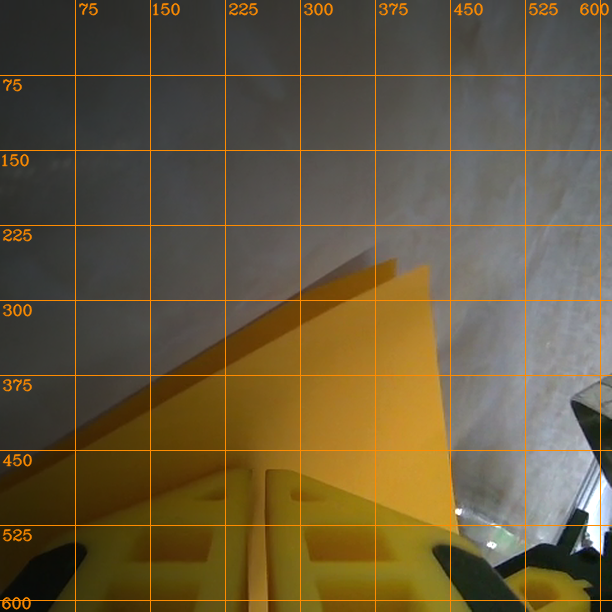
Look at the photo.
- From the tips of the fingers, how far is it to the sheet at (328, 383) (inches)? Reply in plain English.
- From the end effector fingertips to the sheet at (328, 383) it is 1.2 inches.
